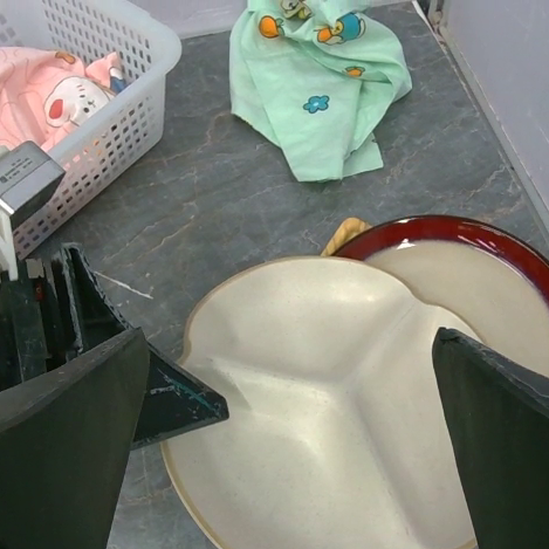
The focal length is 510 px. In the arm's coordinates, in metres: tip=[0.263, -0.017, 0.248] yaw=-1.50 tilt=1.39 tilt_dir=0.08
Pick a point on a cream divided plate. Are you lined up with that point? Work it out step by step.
Cream divided plate: pixel (316, 480)
Going straight down, the gripper lands at: (305, 449)
Offset right in the image ≈ 0.007 m
Offset up in the image ≈ -0.018 m
Image right, in the arm's axes = (cos(yaw), sin(yaw)) = (cos(-1.50), sin(-1.50)) = (0.071, -0.997)
Image up, in the arm's axes = (-sin(yaw), cos(yaw)) = (0.997, 0.071)
Move = offset right * image right + offset up * image up = 0.007 * (0.071, -0.997) + (-0.018) * (0.997, 0.071) = (-0.017, -0.008) m
Target = tip + move = (0.263, -0.017) + (-0.017, -0.008) = (0.246, -0.025) m
Length of the move = sqrt((-0.017)^2 + (-0.008)^2) = 0.019 m
Lined up (within 0.02 m)? 0.019 < 0.02, so yes
